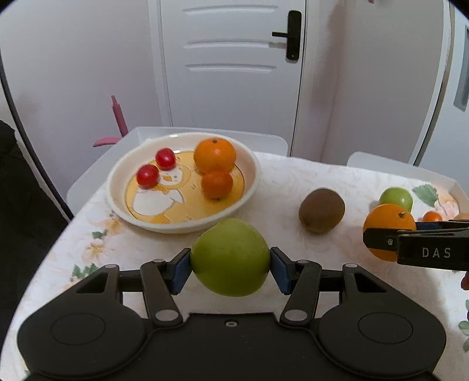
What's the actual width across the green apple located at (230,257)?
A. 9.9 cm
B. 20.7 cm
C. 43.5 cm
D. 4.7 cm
D
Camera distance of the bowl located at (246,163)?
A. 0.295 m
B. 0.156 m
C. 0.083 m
A
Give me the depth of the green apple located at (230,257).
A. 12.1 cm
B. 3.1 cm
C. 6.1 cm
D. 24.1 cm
A
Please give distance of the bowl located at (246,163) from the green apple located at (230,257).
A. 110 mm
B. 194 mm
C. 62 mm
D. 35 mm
B
